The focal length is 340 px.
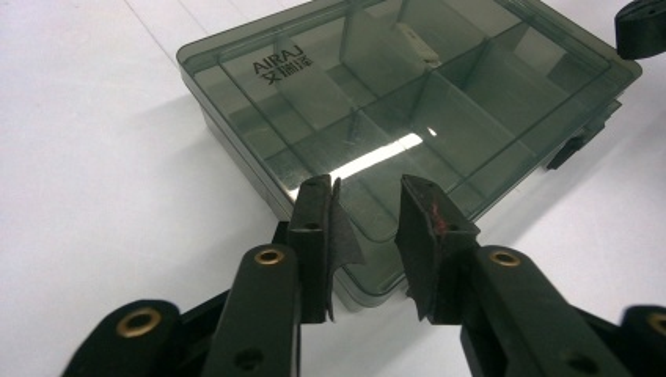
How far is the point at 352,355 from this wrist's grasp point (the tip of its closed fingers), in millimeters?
65

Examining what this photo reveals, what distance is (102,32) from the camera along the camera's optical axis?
214 mm

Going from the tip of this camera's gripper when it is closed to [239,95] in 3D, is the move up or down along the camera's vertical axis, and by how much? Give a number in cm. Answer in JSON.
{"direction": "up", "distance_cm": 4.6}

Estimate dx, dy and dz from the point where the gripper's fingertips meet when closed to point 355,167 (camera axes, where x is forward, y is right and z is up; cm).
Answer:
(0.8, -0.2, 1.5)

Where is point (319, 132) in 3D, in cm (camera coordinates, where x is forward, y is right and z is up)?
(13.9, -0.6, 2.3)

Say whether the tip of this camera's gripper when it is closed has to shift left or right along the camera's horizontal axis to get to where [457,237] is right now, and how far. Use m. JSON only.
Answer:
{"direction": "right", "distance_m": 0.018}

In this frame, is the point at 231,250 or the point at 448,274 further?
the point at 231,250

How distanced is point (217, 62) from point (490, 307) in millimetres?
140

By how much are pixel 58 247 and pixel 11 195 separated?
1.46 inches

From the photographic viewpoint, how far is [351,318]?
0.145 m

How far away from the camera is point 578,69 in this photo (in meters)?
0.187

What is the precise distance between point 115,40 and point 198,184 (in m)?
0.123

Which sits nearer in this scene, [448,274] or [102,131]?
[448,274]

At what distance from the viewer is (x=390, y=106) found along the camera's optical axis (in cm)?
16.5

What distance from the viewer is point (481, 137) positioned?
0.157m

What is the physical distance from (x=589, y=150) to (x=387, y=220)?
0.187 meters

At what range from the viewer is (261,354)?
50mm

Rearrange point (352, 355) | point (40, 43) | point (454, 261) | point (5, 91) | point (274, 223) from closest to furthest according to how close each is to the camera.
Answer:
1. point (454, 261)
2. point (352, 355)
3. point (274, 223)
4. point (5, 91)
5. point (40, 43)

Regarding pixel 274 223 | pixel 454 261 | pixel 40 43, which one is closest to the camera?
pixel 454 261

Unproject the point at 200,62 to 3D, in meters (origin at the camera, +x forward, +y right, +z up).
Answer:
(0.147, -0.058, 0.055)

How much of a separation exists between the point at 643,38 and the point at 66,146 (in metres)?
0.292

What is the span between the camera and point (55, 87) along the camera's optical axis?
18.8cm

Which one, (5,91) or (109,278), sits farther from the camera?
(5,91)

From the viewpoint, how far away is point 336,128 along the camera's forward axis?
0.143m

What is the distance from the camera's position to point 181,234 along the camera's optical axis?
154 millimetres

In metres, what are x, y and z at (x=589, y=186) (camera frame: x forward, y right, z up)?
(0.197, 0.149, 0.002)

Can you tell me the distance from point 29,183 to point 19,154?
0.018 metres
